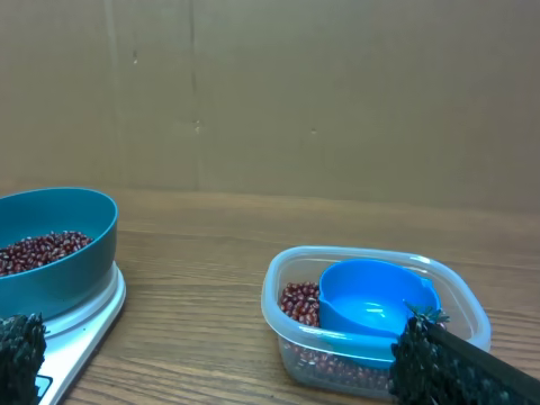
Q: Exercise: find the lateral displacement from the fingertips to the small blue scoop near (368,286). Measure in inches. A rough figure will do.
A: 5 in to the right.
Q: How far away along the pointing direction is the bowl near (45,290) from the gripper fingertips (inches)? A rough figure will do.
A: 6 in.
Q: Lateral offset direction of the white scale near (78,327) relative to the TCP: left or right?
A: Left.
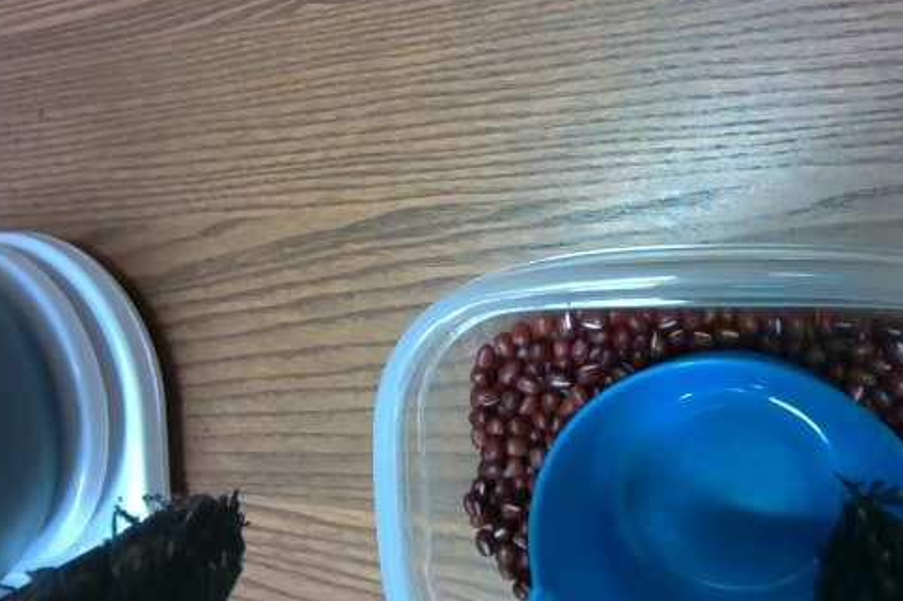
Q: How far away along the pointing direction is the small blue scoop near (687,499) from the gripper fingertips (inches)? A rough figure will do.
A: 2 in.
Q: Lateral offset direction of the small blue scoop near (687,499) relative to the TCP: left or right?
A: Right.
